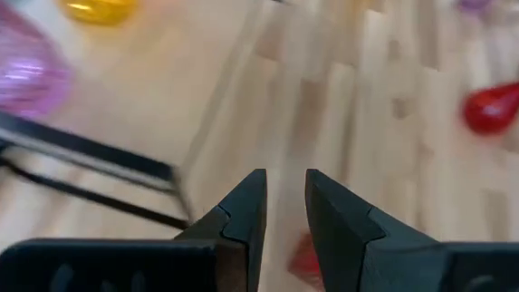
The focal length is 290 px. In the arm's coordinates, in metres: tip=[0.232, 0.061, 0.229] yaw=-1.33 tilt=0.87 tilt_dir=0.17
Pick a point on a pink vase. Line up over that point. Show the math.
Pink vase: pixel (12, 69)
Going straight down, the gripper lands at: (253, 258)
Offset right in the image: about -0.163 m
Offset up in the image: about 0.084 m
Image right, in the arm's axes = (cos(yaw), sin(yaw)) = (cos(-1.33), sin(-1.33)) = (0.238, -0.971)
Image up, in the arm's axes = (-sin(yaw), cos(yaw)) = (0.971, 0.238)
Move = offset right * image right + offset up * image up = -0.163 * (0.238, -0.971) + 0.084 * (0.971, 0.238) = (0.043, 0.178) m
Target = tip + move = (0.232, 0.061) + (0.043, 0.178) = (0.275, 0.239) m
Distance to move = sqrt(0.043^2 + 0.178^2) = 0.183 m
Lined up before moving (within 0.02 m)? 0.183 >= 0.02, so no
